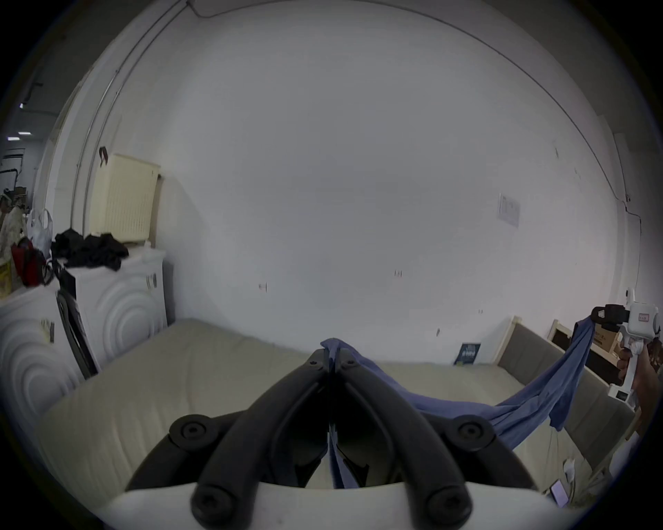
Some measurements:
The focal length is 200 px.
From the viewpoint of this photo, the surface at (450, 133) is 0.788 m away.
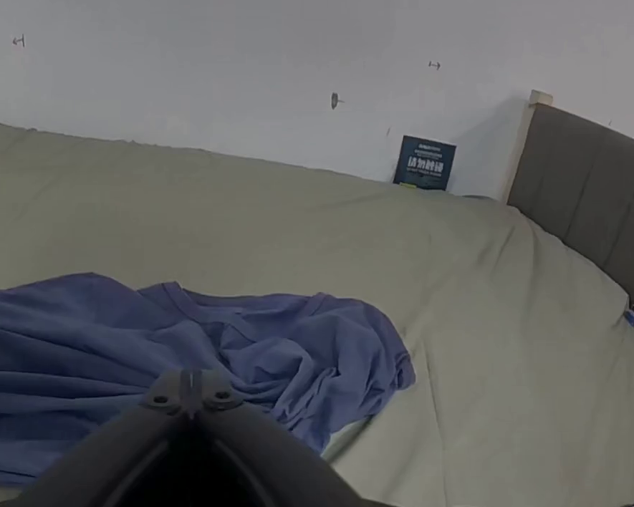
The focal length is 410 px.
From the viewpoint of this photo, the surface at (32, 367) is 0.270 m away.
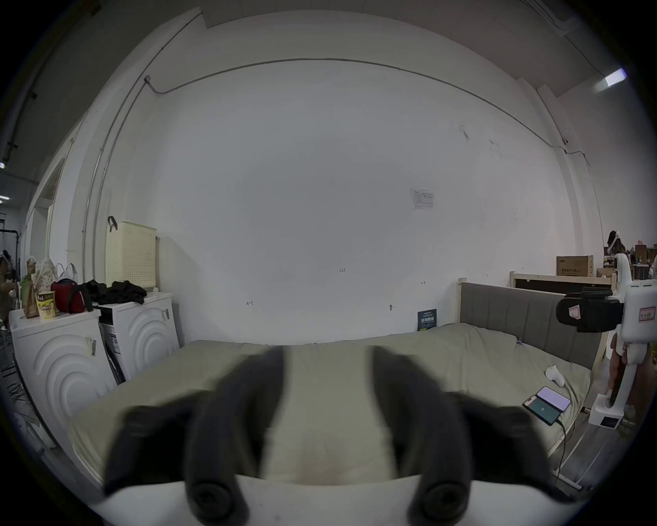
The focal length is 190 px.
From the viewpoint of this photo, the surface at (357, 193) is 1.322 m away.
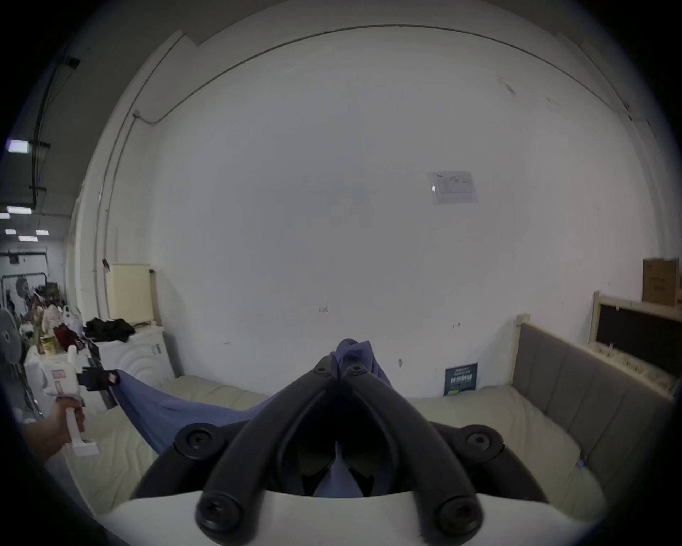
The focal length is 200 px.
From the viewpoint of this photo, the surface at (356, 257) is 0.909 m away.
